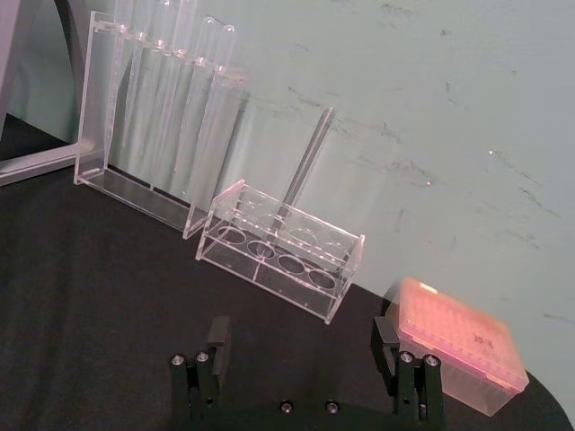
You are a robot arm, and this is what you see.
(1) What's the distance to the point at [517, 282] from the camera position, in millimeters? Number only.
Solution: 377
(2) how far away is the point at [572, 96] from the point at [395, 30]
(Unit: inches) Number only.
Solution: 6.4
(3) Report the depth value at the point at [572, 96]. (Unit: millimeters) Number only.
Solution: 304
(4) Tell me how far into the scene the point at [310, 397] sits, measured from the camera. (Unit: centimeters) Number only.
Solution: 27.9
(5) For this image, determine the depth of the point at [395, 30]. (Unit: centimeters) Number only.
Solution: 32.5
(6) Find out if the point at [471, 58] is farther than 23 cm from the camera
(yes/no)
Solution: Yes.
